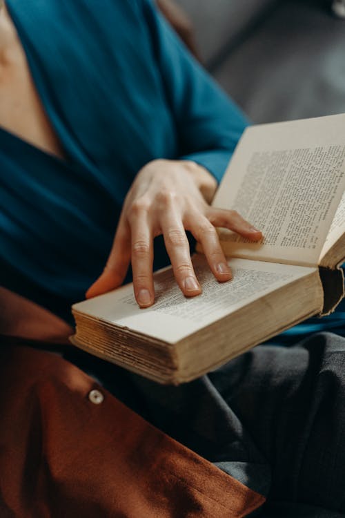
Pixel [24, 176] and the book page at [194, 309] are 33.4 cm apart.
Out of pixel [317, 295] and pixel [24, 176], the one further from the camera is pixel [24, 176].
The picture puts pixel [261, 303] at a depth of 52.9 cm.
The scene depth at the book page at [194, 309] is 53.5 cm.
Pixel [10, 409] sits 62.5 cm from the camera.
